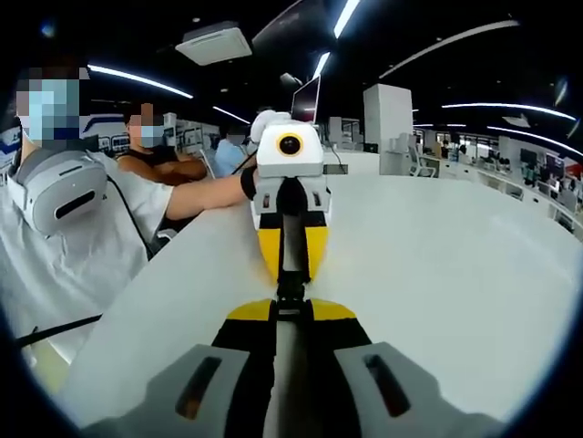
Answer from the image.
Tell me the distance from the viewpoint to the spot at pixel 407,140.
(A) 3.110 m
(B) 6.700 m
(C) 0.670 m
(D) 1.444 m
A

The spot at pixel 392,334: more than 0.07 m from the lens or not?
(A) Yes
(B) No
A

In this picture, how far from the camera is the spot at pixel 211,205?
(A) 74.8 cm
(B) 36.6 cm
B

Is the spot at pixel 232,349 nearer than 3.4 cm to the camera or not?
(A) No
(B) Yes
A

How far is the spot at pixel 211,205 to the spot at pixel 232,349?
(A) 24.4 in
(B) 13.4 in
B

